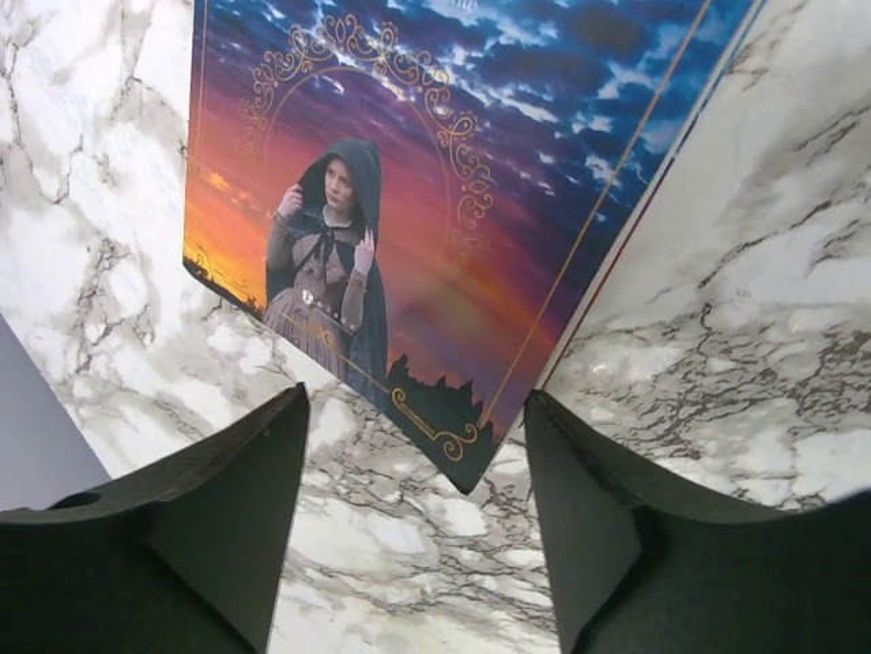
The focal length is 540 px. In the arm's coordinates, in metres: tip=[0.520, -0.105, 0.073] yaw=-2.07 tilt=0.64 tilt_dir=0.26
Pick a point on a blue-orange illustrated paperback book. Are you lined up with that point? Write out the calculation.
Blue-orange illustrated paperback book: at (451, 205)
Spot straight below the gripper: (445, 373)
Gap right in the picture ~ 0.002 m
Gap up in the picture ~ 0.051 m
Picture right, in the arm's axes = (cos(yaw), sin(yaw)) = (cos(-2.07), sin(-2.07)) = (-0.479, -0.878)
Picture up, in the arm's axes = (-sin(yaw), cos(yaw)) = (0.878, -0.479)
Move = gap right * picture right + gap up * picture up = 0.002 * (-0.479, -0.878) + 0.051 * (0.878, -0.479) = (0.044, -0.026) m
Goal = tip + move = (0.520, -0.105) + (0.044, -0.026) = (0.564, -0.131) m
Distance to move = sqrt(0.044**2 + (-0.026)**2) = 0.051 m
Lined up (within 0.02 m)? 0.051 >= 0.02, so no
